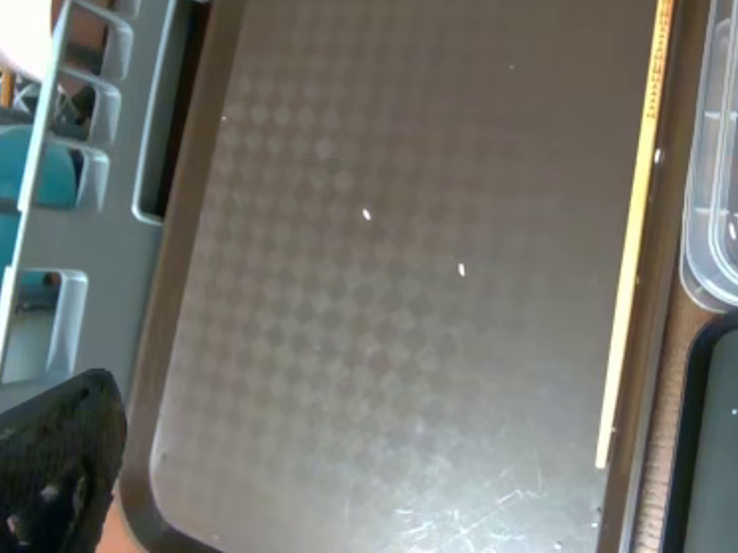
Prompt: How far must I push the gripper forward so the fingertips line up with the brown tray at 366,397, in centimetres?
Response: 19.8

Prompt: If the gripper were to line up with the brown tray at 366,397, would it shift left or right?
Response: left

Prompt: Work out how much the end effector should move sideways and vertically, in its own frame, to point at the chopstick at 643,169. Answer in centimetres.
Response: right 10.0, down 4.7

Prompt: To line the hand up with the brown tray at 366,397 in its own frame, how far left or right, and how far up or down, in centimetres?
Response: left 3.7, down 17.3

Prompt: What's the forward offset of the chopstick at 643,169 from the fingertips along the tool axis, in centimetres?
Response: 21.5

